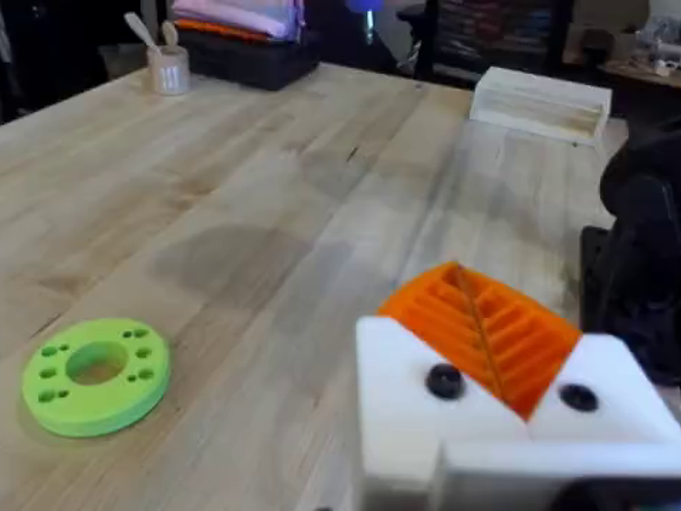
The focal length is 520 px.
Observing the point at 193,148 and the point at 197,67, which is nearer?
the point at 193,148

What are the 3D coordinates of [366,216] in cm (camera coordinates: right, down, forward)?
(2.7, -4.1, 54.3)

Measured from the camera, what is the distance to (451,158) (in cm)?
67.4

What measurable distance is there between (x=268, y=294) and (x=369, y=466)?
344mm

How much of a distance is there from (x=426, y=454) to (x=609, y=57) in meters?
1.932

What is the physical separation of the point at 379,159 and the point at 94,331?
41.0 cm

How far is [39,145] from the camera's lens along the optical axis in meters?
0.607

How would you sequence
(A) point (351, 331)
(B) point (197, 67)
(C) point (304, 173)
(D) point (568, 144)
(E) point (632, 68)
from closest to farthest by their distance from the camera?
(A) point (351, 331) → (C) point (304, 173) → (D) point (568, 144) → (B) point (197, 67) → (E) point (632, 68)

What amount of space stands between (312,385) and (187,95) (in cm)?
56.9

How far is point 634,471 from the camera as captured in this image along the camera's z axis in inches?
3.27

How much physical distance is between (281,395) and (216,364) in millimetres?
54

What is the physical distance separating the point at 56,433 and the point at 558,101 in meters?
0.733

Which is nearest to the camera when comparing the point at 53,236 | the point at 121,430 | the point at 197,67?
the point at 121,430

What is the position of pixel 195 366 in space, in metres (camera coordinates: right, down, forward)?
(-0.102, 0.078, 0.360)

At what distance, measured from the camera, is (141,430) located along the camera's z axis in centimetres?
31.6

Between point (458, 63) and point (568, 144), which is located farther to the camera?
point (458, 63)

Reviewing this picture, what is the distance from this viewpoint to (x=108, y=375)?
34.1 centimetres

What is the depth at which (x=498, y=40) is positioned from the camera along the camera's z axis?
5.413 ft

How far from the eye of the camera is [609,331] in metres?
0.399

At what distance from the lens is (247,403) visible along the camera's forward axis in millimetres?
339

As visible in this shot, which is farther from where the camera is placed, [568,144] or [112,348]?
[568,144]

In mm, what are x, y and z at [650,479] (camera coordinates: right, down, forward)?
(49, 35, 82)

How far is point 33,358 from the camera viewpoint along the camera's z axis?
12.91 inches
